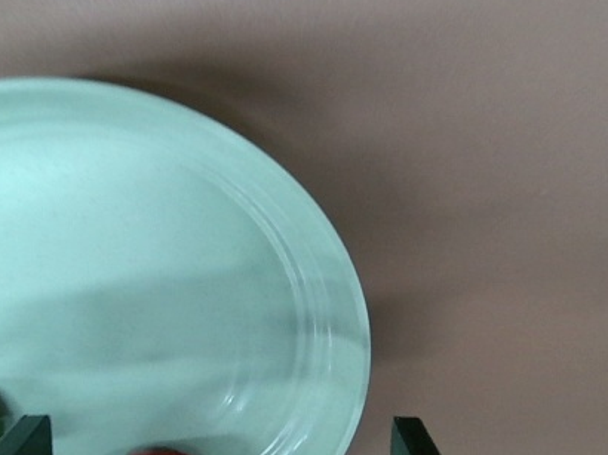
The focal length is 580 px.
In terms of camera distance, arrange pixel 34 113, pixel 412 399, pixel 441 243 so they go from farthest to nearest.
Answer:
pixel 412 399, pixel 441 243, pixel 34 113

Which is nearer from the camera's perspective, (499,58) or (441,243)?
(499,58)

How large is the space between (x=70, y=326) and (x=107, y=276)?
2.4 centimetres

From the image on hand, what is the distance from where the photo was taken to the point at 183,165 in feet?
0.59

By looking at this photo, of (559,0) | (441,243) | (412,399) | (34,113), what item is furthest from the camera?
(412,399)

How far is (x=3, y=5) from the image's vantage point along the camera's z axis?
16.2 centimetres

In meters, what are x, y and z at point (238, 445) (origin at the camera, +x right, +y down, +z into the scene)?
(-0.026, 0.085, 0.224)

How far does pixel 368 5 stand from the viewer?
7.06 inches

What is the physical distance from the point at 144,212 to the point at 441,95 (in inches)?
4.17

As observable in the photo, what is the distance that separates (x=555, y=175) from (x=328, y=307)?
9.4 centimetres

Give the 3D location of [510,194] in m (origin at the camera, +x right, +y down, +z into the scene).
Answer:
(0.074, -0.012, 0.211)

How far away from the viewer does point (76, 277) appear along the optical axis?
0.632 ft

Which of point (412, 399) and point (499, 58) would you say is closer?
point (499, 58)

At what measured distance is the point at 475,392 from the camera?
24.2 cm

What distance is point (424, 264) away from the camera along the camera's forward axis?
0.22 m

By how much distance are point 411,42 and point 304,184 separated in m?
0.06

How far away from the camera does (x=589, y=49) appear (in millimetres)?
196

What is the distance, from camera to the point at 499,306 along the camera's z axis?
0.748 ft

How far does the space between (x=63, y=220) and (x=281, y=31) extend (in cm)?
9.3

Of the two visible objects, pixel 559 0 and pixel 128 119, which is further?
pixel 559 0

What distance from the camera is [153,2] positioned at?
0.17m

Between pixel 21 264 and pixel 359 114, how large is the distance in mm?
124

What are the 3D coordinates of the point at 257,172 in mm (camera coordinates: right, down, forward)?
(-14, -17, 173)
